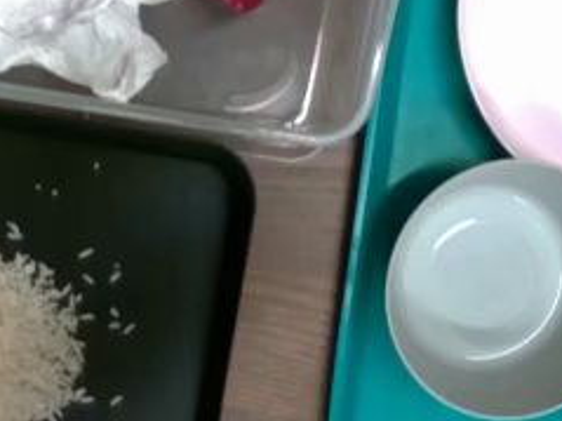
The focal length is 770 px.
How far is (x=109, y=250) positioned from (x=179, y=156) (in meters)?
0.057

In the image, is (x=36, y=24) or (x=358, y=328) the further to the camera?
(x=358, y=328)

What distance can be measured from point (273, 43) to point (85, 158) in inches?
4.18

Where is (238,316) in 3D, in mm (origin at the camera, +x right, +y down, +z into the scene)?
(-21, 53, 383)

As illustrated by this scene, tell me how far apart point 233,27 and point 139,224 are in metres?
0.106

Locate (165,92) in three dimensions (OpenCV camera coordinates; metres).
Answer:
(-0.055, -0.056, 0.369)

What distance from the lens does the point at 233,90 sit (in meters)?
0.373

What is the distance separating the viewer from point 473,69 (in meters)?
0.375

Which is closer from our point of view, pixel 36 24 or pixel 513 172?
pixel 36 24

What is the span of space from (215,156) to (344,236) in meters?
0.077

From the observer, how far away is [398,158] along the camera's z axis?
386 mm

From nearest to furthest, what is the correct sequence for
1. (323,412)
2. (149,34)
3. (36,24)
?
(36,24), (149,34), (323,412)

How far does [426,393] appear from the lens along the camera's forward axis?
394 mm

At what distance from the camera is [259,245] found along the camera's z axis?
1.258ft

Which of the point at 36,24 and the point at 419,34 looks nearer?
the point at 36,24

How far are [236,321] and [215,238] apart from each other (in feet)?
0.138

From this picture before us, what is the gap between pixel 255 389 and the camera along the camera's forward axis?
38.7 centimetres

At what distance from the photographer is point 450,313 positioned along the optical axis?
0.385 metres

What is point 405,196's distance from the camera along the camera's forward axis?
0.387 m

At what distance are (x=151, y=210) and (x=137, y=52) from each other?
77mm

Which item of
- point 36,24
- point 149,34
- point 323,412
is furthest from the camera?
point 323,412

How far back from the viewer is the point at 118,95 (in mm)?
343

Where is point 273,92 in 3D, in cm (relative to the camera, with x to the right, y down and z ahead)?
(-0.3, -5.7, 37.5)
